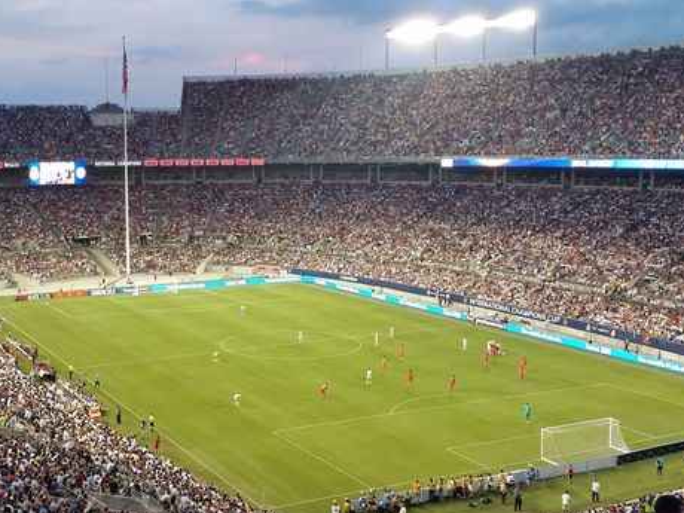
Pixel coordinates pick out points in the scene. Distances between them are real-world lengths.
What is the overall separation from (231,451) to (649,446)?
16.2m

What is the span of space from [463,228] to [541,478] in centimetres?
4337

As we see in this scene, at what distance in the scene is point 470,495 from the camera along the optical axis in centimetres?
3305

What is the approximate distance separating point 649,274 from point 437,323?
13.2m

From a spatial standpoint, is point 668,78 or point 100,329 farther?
point 668,78

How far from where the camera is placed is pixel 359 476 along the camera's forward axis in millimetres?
34772

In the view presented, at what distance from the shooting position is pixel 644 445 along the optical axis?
38.9 meters

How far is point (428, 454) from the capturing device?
37088 millimetres

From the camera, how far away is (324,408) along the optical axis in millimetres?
42971

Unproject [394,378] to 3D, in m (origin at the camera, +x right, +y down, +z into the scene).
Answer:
(2.58, 6.05, 48.14)

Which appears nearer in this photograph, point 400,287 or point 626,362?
point 626,362

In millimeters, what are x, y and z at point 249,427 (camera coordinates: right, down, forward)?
(-3903, 7161, 40082)

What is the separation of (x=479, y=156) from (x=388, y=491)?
50389mm

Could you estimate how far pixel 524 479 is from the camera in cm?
3446

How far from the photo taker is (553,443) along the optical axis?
125 ft

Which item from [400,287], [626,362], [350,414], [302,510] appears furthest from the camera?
[400,287]

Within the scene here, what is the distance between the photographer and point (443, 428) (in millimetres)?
40303

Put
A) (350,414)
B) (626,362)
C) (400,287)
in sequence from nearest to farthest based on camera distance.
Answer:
(350,414), (626,362), (400,287)

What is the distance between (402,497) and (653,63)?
5498 centimetres

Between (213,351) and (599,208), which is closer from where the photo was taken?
(213,351)

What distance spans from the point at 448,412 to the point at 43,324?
28549mm

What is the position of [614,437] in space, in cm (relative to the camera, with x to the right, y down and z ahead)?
(1060, 708, 3877)

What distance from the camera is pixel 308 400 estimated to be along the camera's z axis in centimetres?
4409
